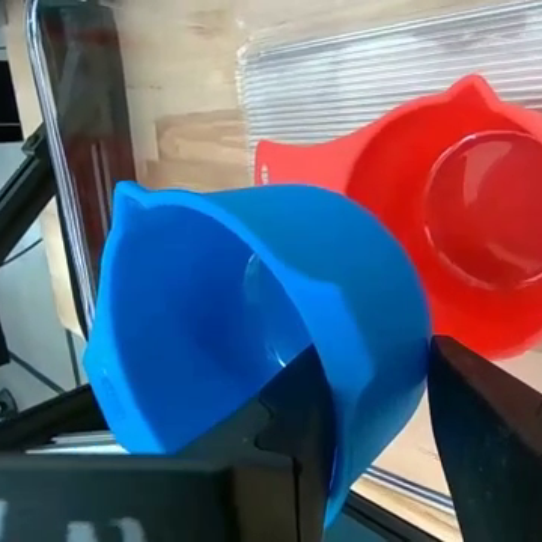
* **forward distance from the gripper tips along the tool axis to the blue cup at column 229, row 303 (centimetres):** 3.0
* **forward distance from the gripper tips along the tool axis to the red cup at column 499, row 197 (centimetres):** 9.8
* **wrist-cam vertical offset from the gripper's centerline to the red cup at column 499, row 197 (centimetres):** up: 1.5
* **L/R of the blue cup at column 229, row 303 w.r.t. gripper:** left
* **hand lateral shift for the red cup at column 499, row 197 (centimetres):** right: 5.4
